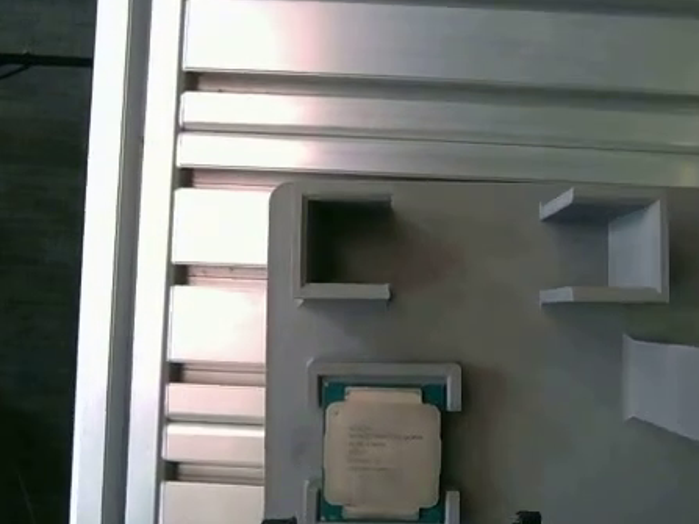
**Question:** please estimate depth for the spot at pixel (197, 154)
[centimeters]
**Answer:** 25.9 centimetres

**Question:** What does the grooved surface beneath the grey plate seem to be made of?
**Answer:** It seems to be made of metal, probably aluminium.

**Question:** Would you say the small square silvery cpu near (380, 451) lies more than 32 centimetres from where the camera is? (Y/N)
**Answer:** N

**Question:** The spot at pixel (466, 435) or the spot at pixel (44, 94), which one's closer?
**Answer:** the spot at pixel (466, 435)

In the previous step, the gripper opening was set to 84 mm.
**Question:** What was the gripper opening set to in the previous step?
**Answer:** The gripper opening was set to 84 mm.

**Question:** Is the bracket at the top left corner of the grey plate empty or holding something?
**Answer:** Empty

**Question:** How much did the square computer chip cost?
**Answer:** Can't tell from the photo

